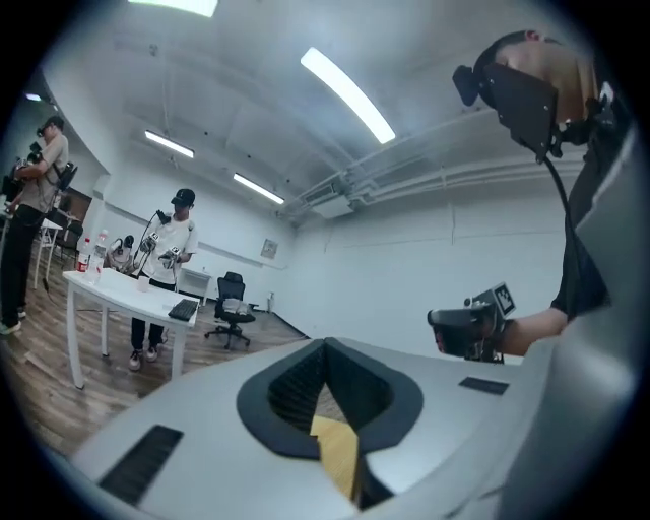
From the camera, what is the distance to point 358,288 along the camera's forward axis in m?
2.84

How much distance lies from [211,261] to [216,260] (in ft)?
0.48

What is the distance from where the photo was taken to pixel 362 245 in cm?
310.1

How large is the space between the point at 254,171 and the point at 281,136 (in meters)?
1.16

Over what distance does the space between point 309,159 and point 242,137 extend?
1515 millimetres

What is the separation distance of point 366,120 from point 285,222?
447.2 cm

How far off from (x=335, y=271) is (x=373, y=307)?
1224 mm

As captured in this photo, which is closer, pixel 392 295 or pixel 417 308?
pixel 417 308

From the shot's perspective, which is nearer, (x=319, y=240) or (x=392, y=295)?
(x=392, y=295)

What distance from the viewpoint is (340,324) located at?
283.9cm

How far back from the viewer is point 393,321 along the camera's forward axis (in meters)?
2.15

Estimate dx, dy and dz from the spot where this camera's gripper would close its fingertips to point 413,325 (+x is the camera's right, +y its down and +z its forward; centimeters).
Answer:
(127.7, 92.3, 180.5)

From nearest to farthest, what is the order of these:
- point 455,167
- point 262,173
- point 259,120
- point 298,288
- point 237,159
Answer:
point 455,167 < point 259,120 < point 237,159 < point 262,173 < point 298,288

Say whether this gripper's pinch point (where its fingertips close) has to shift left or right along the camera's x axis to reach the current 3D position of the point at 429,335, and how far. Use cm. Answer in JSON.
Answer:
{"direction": "right", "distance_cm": 141.2}

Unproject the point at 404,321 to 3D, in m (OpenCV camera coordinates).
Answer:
(1.193, 0.950, 2.029)

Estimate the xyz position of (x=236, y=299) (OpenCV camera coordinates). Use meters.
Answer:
(-1.625, 0.767, 2.553)

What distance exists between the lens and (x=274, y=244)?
16.681ft

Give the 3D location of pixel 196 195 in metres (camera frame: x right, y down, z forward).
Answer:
(-3.583, -1.748, 3.396)

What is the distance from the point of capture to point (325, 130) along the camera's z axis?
220.7 cm

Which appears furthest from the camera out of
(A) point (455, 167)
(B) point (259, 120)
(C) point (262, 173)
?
(C) point (262, 173)

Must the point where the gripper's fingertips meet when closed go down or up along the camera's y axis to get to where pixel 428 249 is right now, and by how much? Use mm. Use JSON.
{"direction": "up", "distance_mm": 182}

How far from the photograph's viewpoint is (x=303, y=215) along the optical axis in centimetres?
497.0

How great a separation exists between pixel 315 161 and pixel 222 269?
12.505 ft

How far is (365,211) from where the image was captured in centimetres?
333.0

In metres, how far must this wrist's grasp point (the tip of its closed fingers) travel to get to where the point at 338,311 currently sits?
3.08

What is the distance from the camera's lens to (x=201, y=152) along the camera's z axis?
261.8 cm
